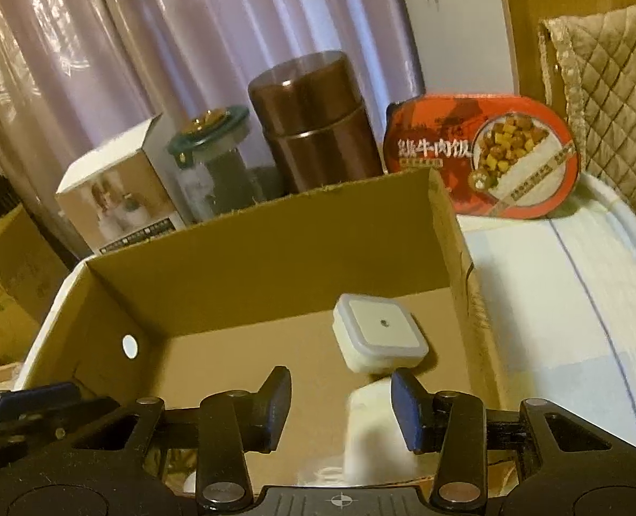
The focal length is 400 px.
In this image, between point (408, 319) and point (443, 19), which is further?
point (443, 19)

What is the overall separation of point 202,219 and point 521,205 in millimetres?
348

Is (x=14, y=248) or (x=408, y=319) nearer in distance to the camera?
(x=408, y=319)

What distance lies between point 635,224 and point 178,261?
1.439 ft

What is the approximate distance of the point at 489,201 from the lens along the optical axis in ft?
1.27

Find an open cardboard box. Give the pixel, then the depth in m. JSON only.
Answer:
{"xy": [300, 237], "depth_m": 0.317}

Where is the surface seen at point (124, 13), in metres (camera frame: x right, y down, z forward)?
(-0.608, -0.764, 0.974)

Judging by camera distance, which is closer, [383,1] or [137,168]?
[137,168]

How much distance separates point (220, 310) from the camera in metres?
0.38

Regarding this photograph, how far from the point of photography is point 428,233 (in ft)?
1.00

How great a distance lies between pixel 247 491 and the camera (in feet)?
0.19

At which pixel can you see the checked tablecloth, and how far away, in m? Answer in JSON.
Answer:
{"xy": [583, 317], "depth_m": 0.276}

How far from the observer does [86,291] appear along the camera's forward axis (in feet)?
1.10

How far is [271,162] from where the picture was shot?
438 mm

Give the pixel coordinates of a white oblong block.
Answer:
[372,432]

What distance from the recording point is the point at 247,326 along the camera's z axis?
391 millimetres

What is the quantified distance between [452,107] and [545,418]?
1.156ft

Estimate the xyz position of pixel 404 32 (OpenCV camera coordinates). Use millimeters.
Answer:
(250, -691, 1065)

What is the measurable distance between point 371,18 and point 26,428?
128.5 centimetres

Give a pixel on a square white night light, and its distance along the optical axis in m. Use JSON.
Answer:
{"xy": [378, 333], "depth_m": 0.285}

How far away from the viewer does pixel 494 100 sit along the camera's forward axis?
1.100 ft
